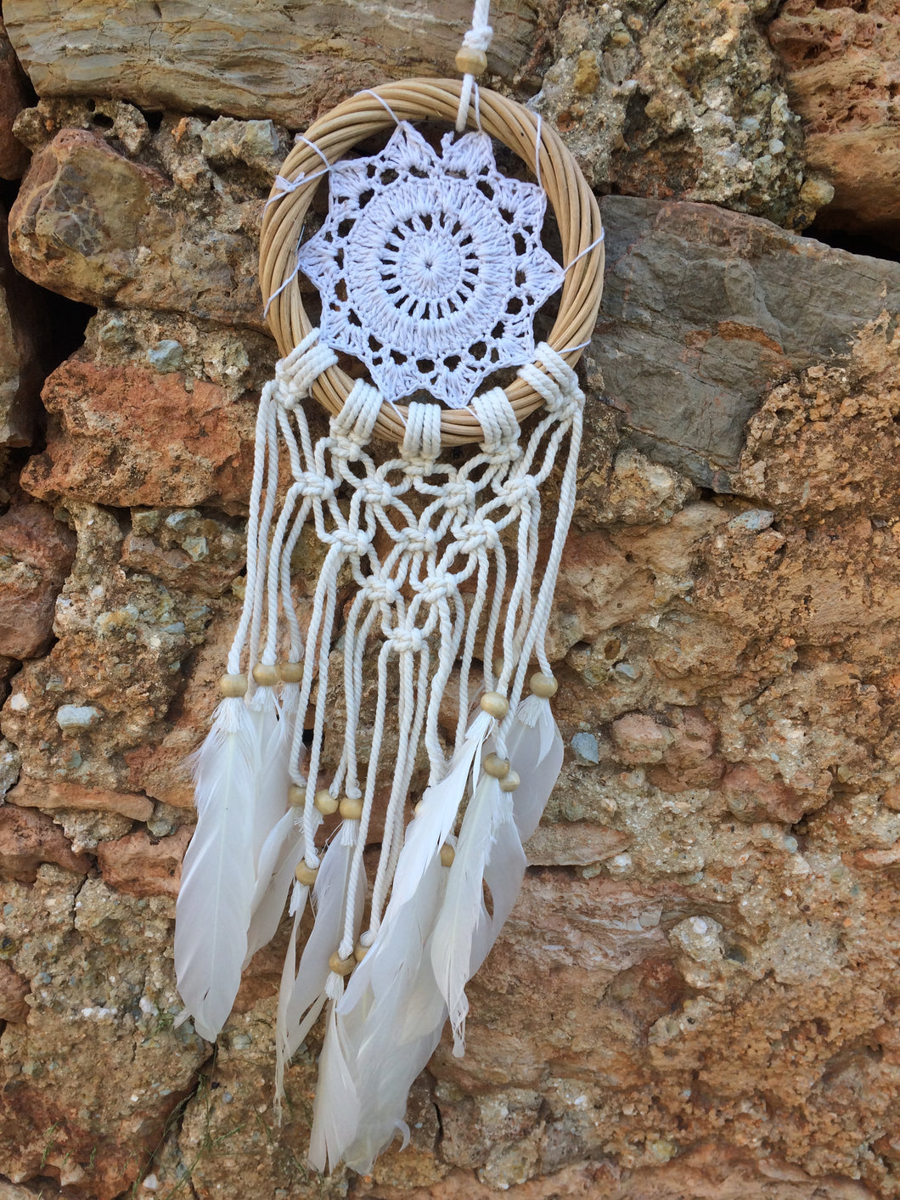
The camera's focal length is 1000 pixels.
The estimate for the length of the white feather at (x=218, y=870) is 6.4 inches.
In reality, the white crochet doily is 5.1 inches wide.
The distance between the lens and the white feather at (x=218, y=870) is 18.8 inches.
